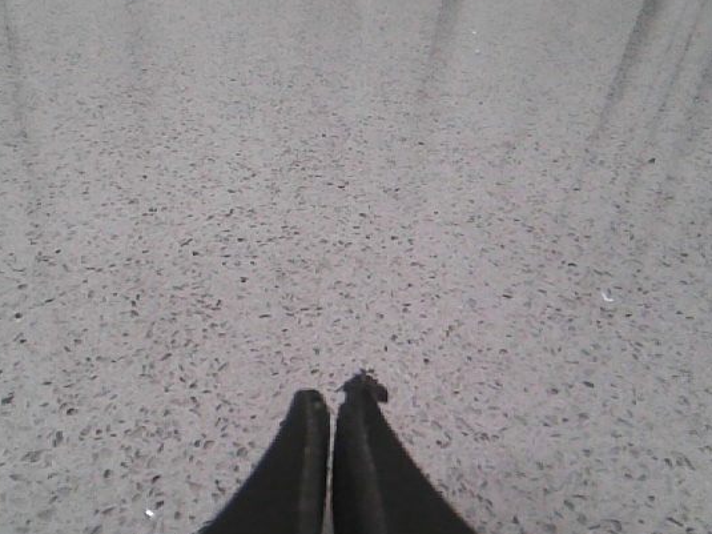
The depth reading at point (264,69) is 14.5 inches.
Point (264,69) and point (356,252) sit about 7.1 inches from each other.
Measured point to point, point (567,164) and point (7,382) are 9.5 inches apart.
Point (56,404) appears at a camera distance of 6.6 inches.
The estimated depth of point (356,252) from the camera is 9.2 inches.
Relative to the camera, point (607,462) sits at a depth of 6.7 inches.
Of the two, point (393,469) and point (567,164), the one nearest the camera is point (393,469).
